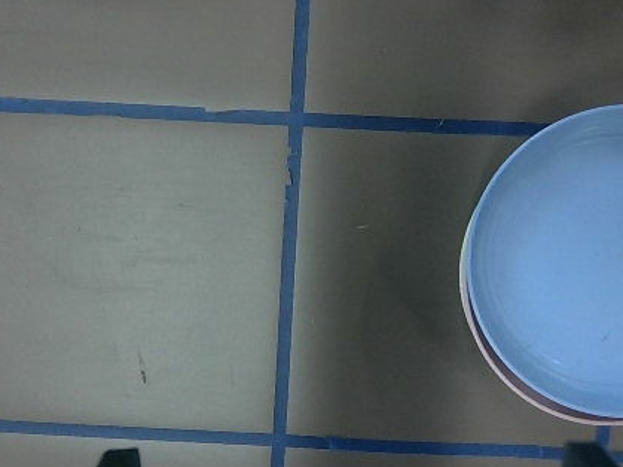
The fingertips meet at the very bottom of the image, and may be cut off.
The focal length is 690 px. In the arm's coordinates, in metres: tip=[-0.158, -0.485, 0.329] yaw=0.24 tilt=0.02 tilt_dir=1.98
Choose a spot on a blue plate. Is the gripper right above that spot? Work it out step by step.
Blue plate: at (614, 259)
Where the gripper would land: (316, 249)
Error right in the image ≈ 0.212 m
Error up in the image ≈ -0.010 m
Image right, in the arm's axes = (cos(yaw), sin(yaw)) = (cos(0.24), sin(0.24)) = (0.971, 0.238)
Image up, in the arm's axes = (-sin(yaw), cos(yaw)) = (-0.238, 0.971)
Move = error right × image right + error up × image up = 0.212 × (0.971, 0.238) + (-0.010) × (-0.238, 0.971) = (0.208, 0.041) m
Goal = tip + move = (-0.158, -0.485) + (0.208, 0.041) = (0.050, -0.444) m
Distance to move = √(0.208² + 0.041²) = 0.212 m
Lined up (within 0.02 m)? 0.212 ≥ 0.02, so no
